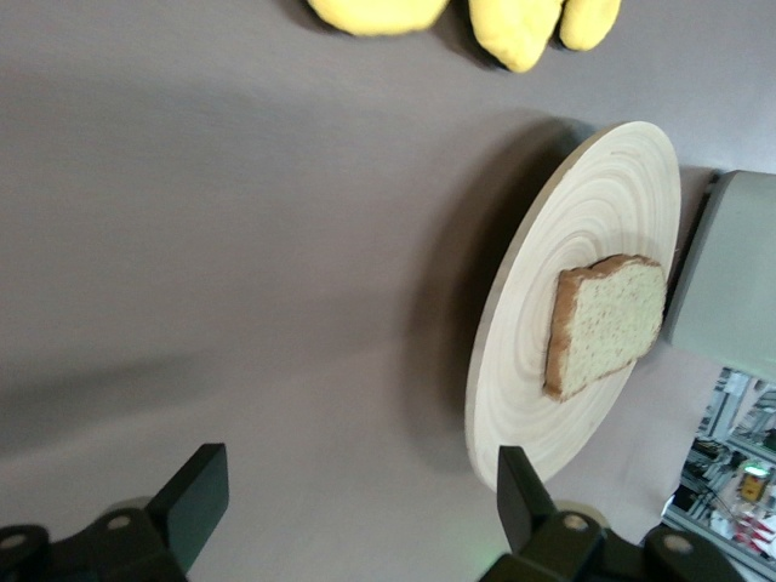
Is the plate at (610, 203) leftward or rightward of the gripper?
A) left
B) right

B)

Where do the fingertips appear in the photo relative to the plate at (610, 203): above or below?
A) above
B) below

B)

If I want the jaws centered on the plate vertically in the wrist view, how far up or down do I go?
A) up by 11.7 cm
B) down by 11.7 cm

A)

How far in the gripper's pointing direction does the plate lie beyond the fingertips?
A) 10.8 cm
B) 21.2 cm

B)

